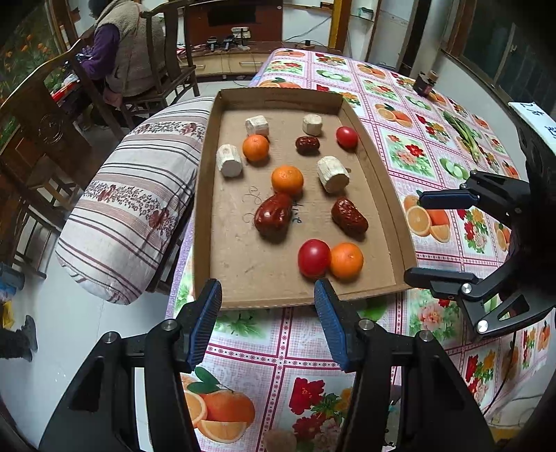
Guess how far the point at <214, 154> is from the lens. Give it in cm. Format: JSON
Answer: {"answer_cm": 24.9}
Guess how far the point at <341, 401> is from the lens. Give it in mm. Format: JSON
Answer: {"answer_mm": 145}
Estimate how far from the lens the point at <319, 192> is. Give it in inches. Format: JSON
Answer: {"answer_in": 9.4}
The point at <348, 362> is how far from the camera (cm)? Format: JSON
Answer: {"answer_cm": 6.2}
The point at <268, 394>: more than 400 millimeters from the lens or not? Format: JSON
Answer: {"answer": false}
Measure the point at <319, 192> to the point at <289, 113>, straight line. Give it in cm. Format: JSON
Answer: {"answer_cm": 15.7}
